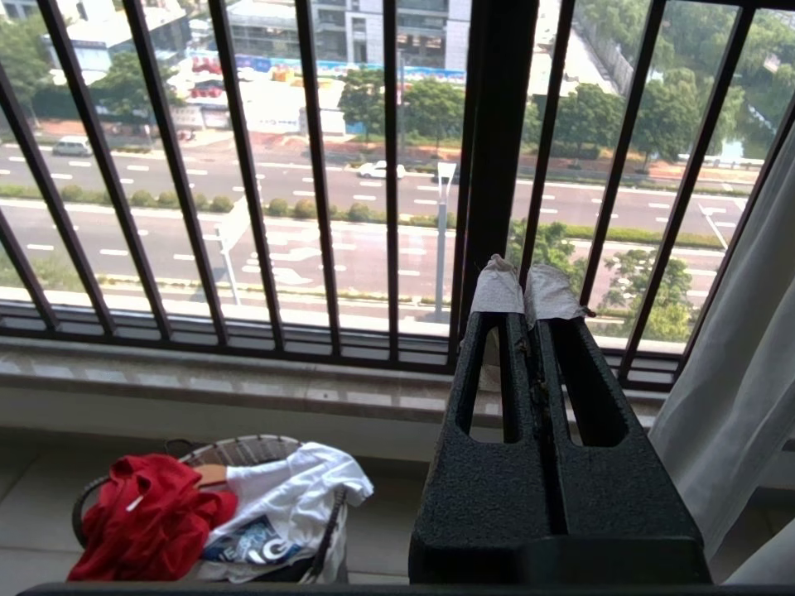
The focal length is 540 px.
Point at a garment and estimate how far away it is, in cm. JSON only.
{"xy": [151, 516], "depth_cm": 77.1}
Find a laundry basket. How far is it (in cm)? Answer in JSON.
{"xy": [229, 451], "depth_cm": 98.7}
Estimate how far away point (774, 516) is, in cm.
131.1
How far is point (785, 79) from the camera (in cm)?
81.9
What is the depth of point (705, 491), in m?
0.631
